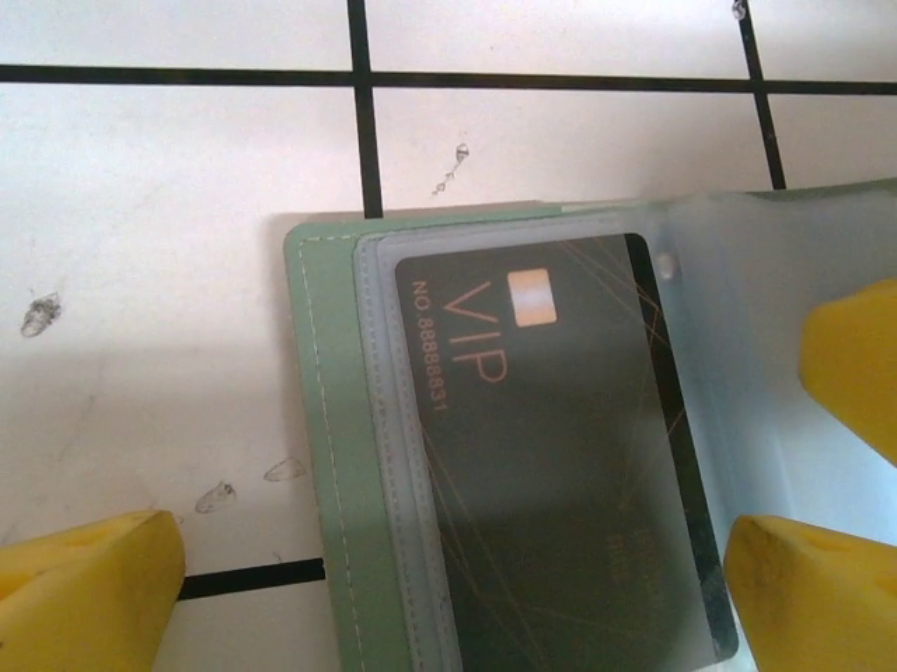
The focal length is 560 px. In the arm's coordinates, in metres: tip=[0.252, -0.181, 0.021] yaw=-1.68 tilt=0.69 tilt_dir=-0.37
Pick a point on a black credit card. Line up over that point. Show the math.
Black credit card: at (580, 553)
Going straight down, the gripper lands at: (448, 536)
Gap right in the image ≈ 0.026 m
Gap up in the image ≈ -0.004 m
Image right, in the arm's axes = (cos(yaw), sin(yaw)) = (cos(-1.68), sin(-1.68)) = (-0.109, -0.994)
Image up, in the arm's axes = (-sin(yaw), cos(yaw)) = (0.994, -0.109)
Move = gap right · image right + gap up · image up = 0.026 · (-0.109, -0.994) + (-0.004) · (0.994, -0.109) = (-0.007, -0.025) m
Target = tip + move = (0.252, -0.181) + (-0.007, -0.025) = (0.245, -0.206) m
Distance to move = √((-0.007)² + (-0.025)²) = 0.026 m
Lined up before the move (within 0.02 m)? 0.026 ≥ 0.02, so no
